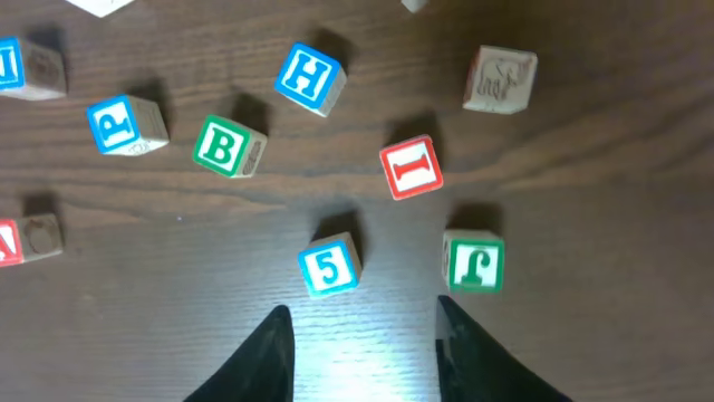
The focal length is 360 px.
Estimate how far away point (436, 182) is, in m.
0.203
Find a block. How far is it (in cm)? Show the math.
Location: (310, 82)
Opposite edges: (299, 103), (325, 55)
Apparent span = √((325 − 299)² + (103 − 55)²) = 55 px
Physical span ≈ 3.1 cm
Distance = focal length × physical span ÷ apparent span = 360 × 3.1 ÷ 55 = 20.3 cm
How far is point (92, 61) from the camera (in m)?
0.252
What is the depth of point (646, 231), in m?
0.223
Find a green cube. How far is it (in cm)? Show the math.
Location: (231, 144)
Opposite edges: (200, 136), (258, 160)
Apparent span = √((258 − 200)² + (160 − 136)²) = 63 px
Physical span ≈ 3.7 cm
Distance = focal length × physical span ÷ apparent span = 360 × 3.7 ÷ 63 = 21.1 cm
